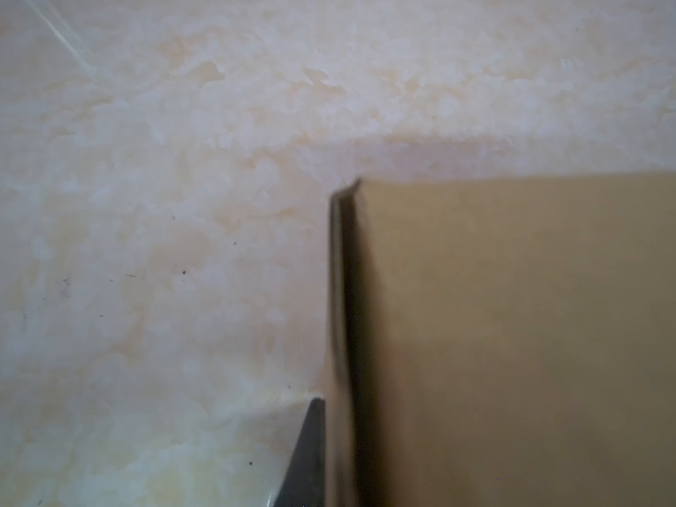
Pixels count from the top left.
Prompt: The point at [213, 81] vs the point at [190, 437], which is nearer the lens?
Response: point at [190, 437]

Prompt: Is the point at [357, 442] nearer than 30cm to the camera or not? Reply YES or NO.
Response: YES

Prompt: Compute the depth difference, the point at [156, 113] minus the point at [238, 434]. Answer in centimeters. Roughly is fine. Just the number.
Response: 7

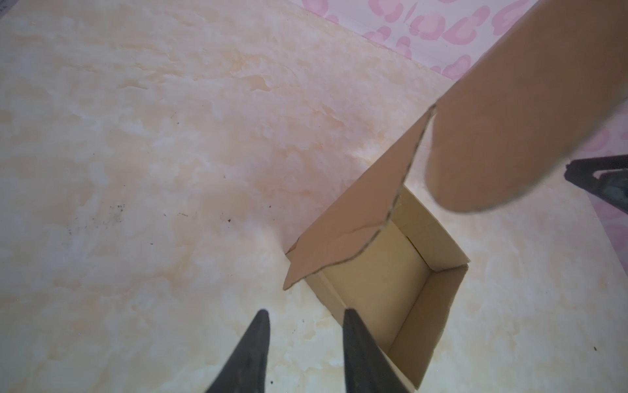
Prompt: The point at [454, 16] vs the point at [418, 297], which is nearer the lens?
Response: point at [418, 297]

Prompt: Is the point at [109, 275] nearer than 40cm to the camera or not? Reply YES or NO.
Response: YES

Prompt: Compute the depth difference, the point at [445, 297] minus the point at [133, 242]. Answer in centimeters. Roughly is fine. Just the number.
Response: 4

